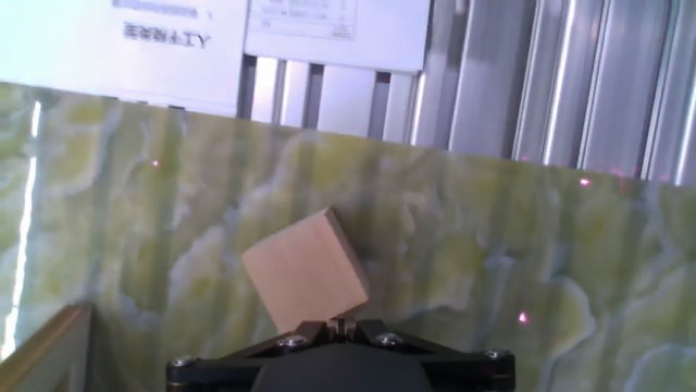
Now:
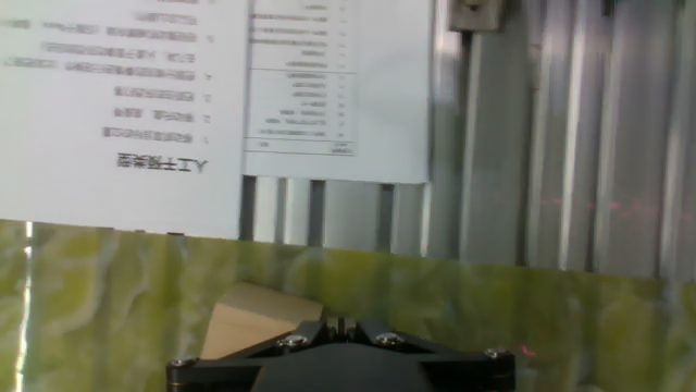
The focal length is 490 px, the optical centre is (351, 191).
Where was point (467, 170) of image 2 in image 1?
[461, 62]
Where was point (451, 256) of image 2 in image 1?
[440, 146]
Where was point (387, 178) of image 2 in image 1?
[385, 63]
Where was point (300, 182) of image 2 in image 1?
[300, 65]
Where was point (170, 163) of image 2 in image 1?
[174, 37]
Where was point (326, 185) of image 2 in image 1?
[325, 70]
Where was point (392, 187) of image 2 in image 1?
[388, 76]
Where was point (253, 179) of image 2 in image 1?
[254, 59]
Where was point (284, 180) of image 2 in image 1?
[284, 62]
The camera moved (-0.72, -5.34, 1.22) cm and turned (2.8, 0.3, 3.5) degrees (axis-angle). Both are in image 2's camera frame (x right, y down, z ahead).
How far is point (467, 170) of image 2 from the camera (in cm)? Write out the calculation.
In image 1: (461, 62)
Lens distortion: small
Corrected for the turn = (461, 62) rotated by (-2.8, -0.3, -3.5) degrees = (450, 81)
Parallax in y = 81 - 170 = -89 px
Pixels from centre = 81 - 191 = -110 px
Depth = (focal length · move down - pixels from centre · move ahead) / parallax = (490 · (-5.34) - (-110) · 1.22) / (-89) = (-2616.6 - (-134.2)) / (-89) = -2482.4 / (-89) = 27.9 cm
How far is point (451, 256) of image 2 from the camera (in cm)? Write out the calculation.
In image 1: (440, 146)
Lens distortion: small
Corrected for the turn = (440, 146) rotated by (-2.8, -0.3, -3.5) degrees = (435, 165)
Parallax in y = 165 - 256 = -91 px
Pixels from centre = 165 - 191 = -26 px
Depth = (focal length · move down - pixels from centre · move ahead) / parallax = (490 · (-5.34) - (-26) · 1.22) / (-91) = (-2616.6 - (-31.72)) / (-91) = -2584.88 / (-91) = 28.4 cm
